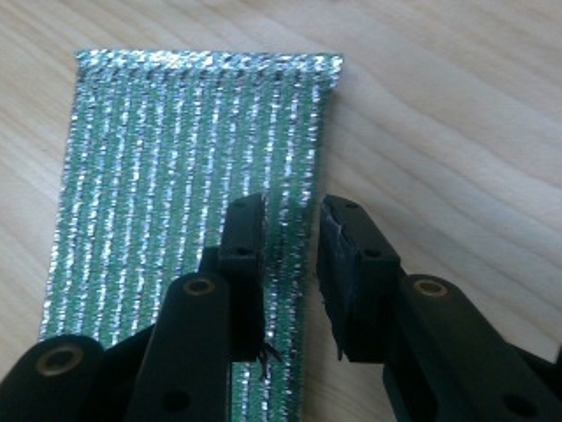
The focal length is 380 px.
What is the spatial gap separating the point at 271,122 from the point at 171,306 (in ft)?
0.26

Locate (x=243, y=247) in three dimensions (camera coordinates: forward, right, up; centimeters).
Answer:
(7.8, -0.8, -0.7)

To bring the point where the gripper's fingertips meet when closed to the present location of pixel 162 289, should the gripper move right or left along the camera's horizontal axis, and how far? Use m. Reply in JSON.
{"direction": "left", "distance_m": 0.039}

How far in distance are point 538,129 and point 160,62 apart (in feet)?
0.42

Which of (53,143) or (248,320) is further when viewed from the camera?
(53,143)

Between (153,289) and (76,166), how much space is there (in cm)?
5.6

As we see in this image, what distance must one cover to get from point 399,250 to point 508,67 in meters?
0.07

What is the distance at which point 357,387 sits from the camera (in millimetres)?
125

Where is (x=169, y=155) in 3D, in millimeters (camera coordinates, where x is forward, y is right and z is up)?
(134, -40, 20)

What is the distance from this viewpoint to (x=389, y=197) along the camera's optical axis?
12.9 cm

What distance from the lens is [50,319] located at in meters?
0.13

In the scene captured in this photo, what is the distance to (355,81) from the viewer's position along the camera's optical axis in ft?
0.44

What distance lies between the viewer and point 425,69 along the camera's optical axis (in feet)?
0.43

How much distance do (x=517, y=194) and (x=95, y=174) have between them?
143 mm

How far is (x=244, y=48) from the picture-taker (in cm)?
13.8

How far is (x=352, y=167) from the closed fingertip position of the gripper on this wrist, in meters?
0.04

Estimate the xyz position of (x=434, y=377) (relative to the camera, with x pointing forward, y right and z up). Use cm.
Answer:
(5.6, 2.2, -2.4)

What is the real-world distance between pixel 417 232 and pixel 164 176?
0.288 feet

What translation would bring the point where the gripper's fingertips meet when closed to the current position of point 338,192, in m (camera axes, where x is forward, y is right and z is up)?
(0.018, 0.018, 0.013)

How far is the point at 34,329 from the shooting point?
135 mm

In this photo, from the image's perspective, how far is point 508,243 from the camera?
0.12 m

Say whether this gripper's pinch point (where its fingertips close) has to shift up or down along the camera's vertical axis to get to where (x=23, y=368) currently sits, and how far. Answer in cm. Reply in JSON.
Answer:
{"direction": "down", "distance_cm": 1.6}

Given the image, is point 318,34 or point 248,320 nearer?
point 248,320

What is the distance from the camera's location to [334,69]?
5.13 inches
